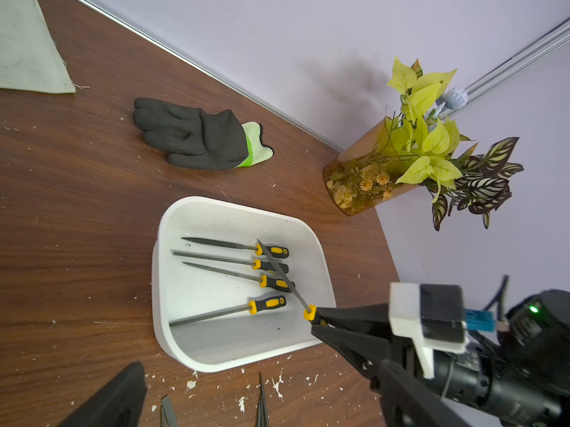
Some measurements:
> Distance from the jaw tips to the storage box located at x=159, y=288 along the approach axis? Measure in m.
0.100 m
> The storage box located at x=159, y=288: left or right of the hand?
Left
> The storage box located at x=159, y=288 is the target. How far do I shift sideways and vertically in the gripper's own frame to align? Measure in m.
Left 0.085 m / down 0.044 m
